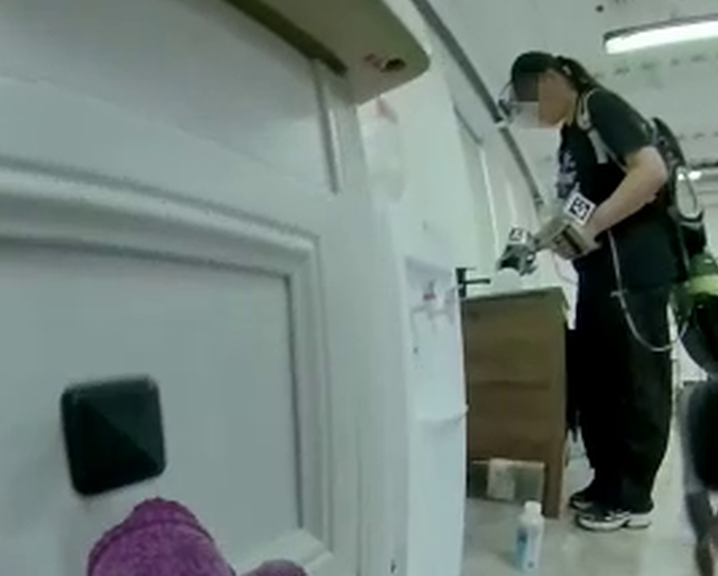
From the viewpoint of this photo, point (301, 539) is 16 cm away.
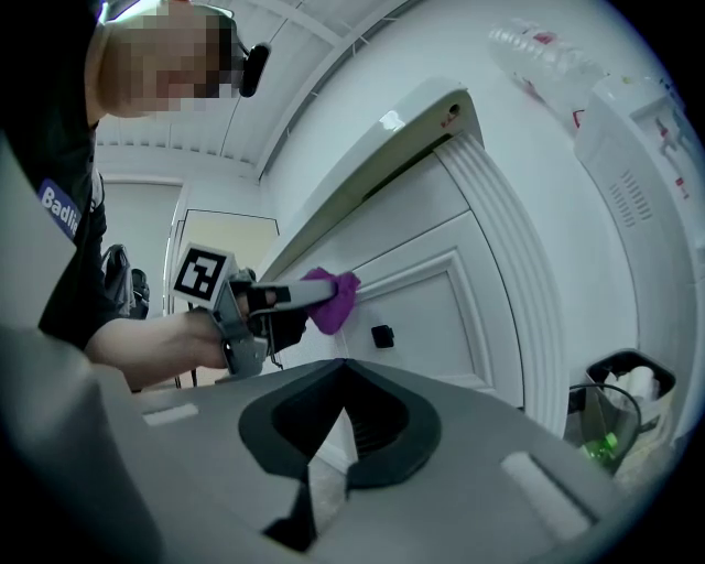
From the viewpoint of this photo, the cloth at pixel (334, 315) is 21 cm away.
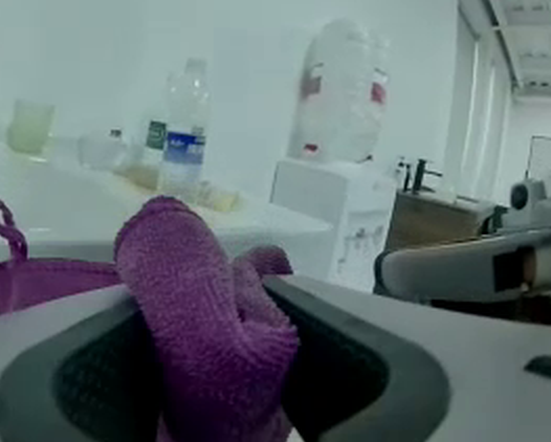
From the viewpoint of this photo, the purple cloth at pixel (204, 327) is 8 cm away.
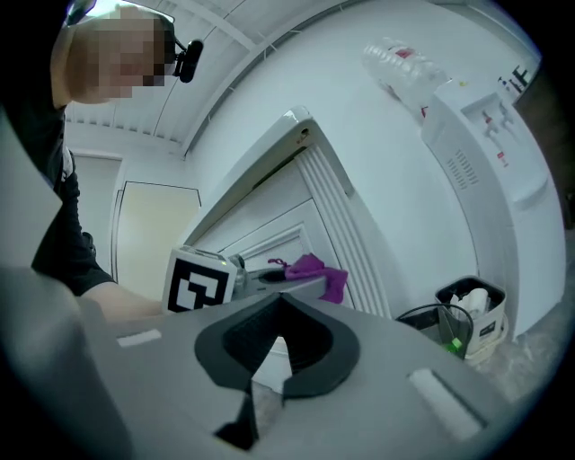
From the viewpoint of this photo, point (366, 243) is 18 cm away.
